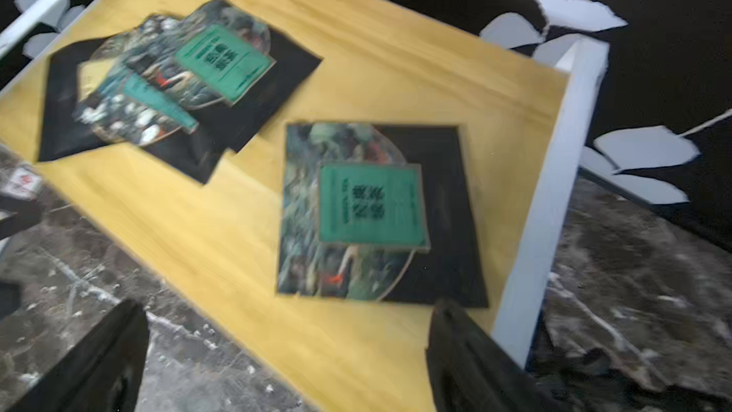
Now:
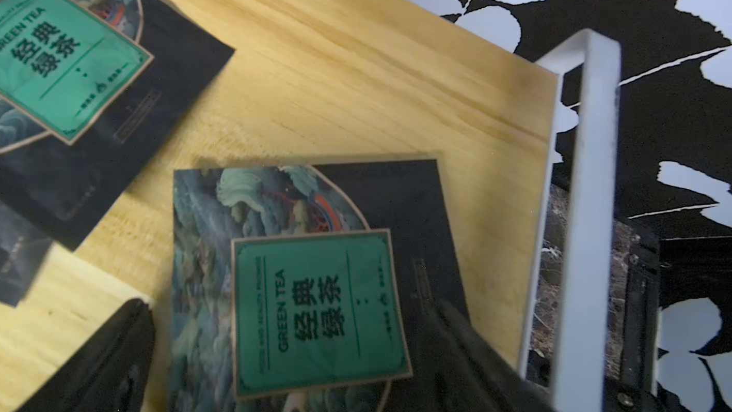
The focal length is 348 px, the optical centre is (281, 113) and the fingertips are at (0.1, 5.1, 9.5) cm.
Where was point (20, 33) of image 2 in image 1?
[209, 49]
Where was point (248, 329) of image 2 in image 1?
[325, 207]
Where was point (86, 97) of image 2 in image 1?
[241, 81]
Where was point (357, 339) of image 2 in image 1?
[393, 224]
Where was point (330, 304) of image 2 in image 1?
[377, 201]
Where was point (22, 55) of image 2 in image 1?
[210, 59]
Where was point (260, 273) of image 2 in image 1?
[333, 179]
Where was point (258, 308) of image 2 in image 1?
[331, 197]
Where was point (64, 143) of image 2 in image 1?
[230, 104]
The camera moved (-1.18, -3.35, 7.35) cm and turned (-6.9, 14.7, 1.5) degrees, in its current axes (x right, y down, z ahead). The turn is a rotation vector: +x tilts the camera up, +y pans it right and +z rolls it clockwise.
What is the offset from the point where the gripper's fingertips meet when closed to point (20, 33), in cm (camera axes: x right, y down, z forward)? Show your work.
Same point in image 1: (209, 49)
Lens distortion: small
Corrected for the turn = (209, 49) rotated by (6.9, -14.7, -1.5) degrees = (102, -1)
Shift in x = 102 − 20 = 82 px
Pixels from centre = 102 − 281 = -179 px
Depth = (focal length × move right − pixels from centre × move ahead) ÷ shift = (348 × (-1.18) − (-179) × 7.35) ÷ 82 = (-410.64 − (-1315.65)) ÷ 82 = 905.01 ÷ 82 = 11.0 cm
Right of the camera ≈ -8.2 cm
Down from the camera ≈ -2.4 cm
Offset = (right, down, depth) − fingertips = (-8.2, -2.4, 11.0) − (0.1, 5.1, 9.5) = (-8.3, -7.5, 1.5) cm
Between the fingers? no
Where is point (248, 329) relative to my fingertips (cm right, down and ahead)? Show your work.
Same point in image 1: (325, 207)
Lens distortion: small
Corrected for the turn = (325, 207) rotated by (6.9, -14.7, -1.5) degrees = (237, 163)
Shift in y = 163 − 329 = -166 px
Pixels from centre = 163 − 113 = 50 px
Depth = (focal length × move down − pixels from centre × move ahead) ÷ shift = (348 × (-3.35) − 50 × 7.35) ÷ (-166) = (-1165.8 − 367.5) ÷ (-166) = -1533.3 ÷ (-166) = 9.2 cm
Right of the camera ≈ -0.9 cm
Down from the camera ≈ 5.4 cm
Offset = (right, down, depth) − fingertips = (-0.9, 5.4, 9.2) − (0.1, 5.1, 9.5) = (-1.0, 0.3, -0.3) cm
Between the fingers? yes
